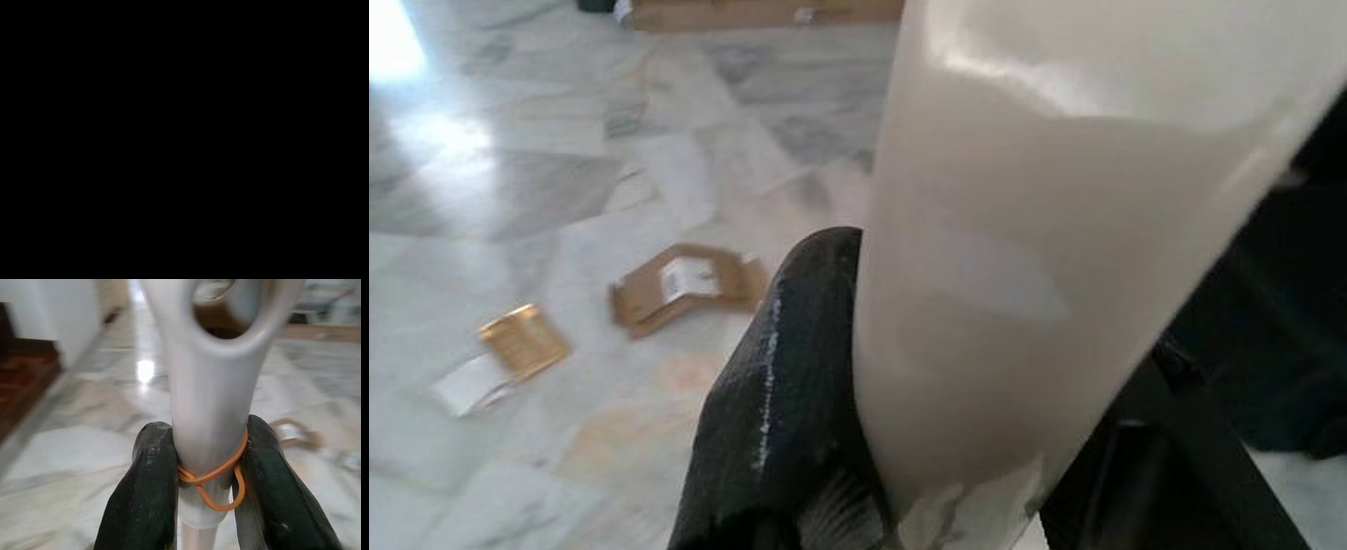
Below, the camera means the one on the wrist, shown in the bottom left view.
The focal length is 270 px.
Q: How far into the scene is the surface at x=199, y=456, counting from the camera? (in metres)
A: 0.074 metres.
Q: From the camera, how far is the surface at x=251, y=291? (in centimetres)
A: 8.4 centimetres.
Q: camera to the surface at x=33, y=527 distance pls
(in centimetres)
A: 86.3 centimetres.
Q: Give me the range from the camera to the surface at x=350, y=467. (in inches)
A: 39.7 inches.
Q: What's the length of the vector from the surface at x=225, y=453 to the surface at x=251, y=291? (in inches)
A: 2.0 inches.
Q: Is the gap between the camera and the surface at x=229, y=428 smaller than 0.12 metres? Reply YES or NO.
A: YES.
